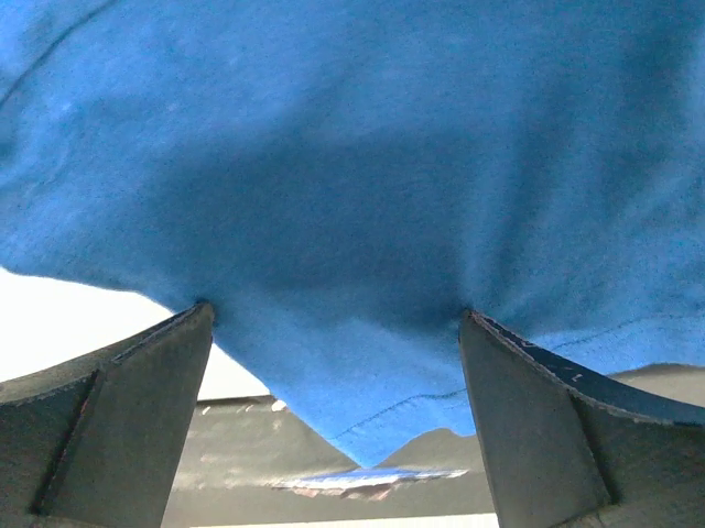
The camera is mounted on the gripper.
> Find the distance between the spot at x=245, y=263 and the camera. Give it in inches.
The depth is 5.3 in.
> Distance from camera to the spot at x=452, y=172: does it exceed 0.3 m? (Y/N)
N
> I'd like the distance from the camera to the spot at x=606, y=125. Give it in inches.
About 4.7 in from the camera.
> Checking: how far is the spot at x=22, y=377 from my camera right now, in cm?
Looks like 8.4 cm.
